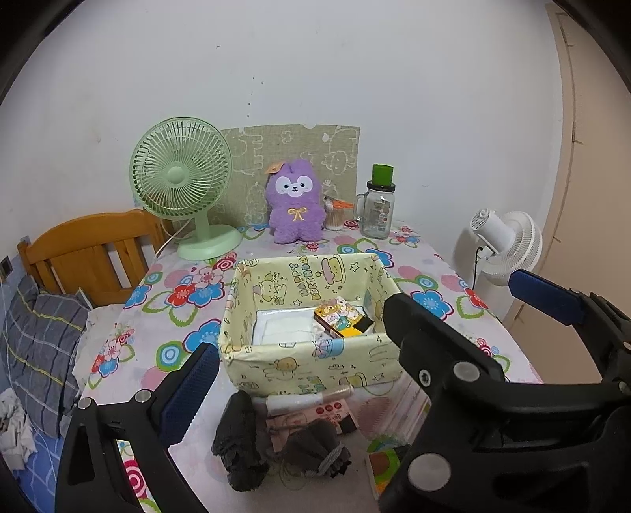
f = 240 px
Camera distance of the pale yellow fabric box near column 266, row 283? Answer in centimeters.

33.8

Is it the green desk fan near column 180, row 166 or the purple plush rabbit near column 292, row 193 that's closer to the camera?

green desk fan

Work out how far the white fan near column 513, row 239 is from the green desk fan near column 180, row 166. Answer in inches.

37.4

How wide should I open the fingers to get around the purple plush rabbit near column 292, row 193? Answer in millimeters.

125

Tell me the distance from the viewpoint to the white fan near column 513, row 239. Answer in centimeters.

61.6

